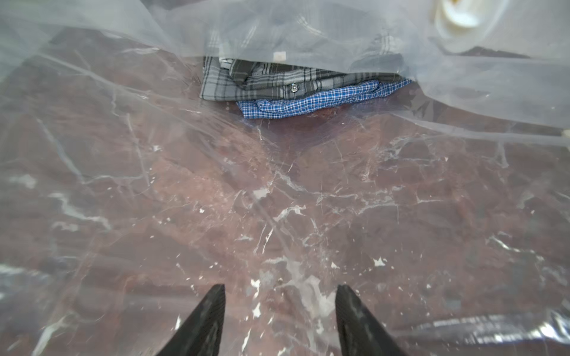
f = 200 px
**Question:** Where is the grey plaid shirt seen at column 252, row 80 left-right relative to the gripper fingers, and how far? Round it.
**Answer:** 2 inches left.

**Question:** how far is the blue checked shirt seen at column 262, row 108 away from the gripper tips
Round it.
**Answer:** Approximately 10 inches.

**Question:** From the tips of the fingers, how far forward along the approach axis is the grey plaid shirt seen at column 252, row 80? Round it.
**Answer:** Approximately 11 inches.

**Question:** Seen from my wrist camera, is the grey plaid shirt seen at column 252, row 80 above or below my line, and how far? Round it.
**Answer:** 3 inches up.

